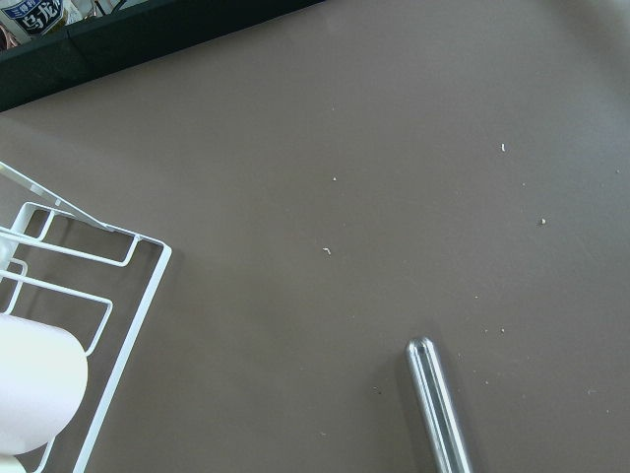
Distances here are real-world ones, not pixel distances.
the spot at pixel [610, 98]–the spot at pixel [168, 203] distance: 40 cm
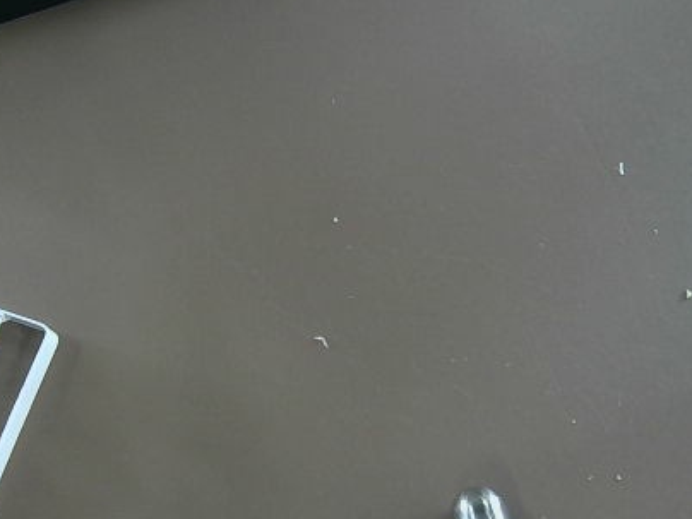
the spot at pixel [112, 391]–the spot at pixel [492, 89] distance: 25 cm
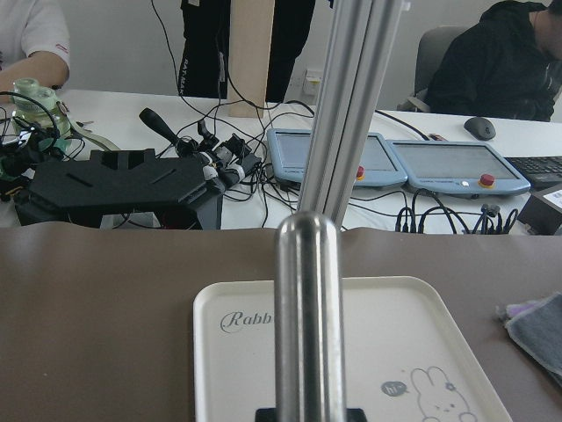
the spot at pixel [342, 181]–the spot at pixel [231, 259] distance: 18 cm
